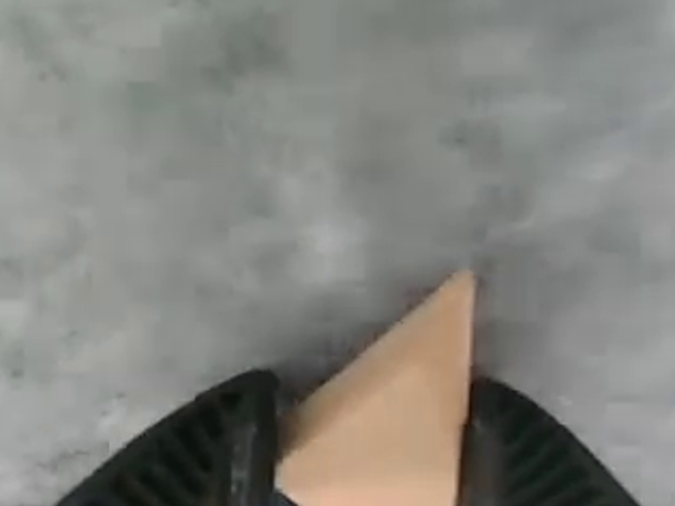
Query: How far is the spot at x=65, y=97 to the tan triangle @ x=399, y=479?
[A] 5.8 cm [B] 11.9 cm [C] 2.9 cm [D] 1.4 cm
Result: A
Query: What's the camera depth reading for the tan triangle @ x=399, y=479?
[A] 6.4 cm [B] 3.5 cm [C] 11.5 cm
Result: C
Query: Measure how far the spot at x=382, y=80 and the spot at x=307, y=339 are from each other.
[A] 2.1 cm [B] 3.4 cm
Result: B
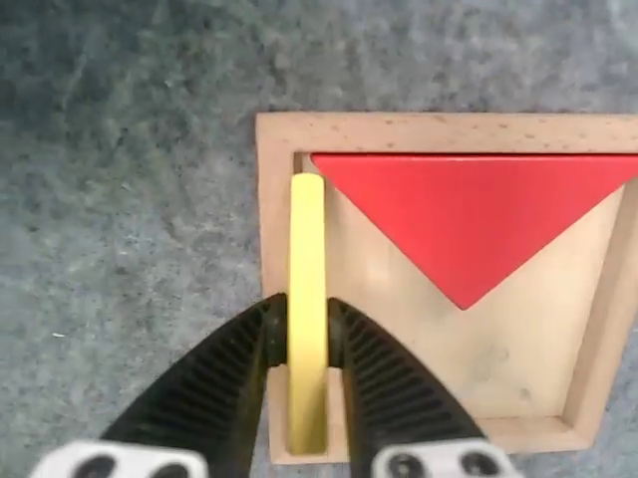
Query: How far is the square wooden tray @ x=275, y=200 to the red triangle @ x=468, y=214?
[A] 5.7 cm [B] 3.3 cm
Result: A
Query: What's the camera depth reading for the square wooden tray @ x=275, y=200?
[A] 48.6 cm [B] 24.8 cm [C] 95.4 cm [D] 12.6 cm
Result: D
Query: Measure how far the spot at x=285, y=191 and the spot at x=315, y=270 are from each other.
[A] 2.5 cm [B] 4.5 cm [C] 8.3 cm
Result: A
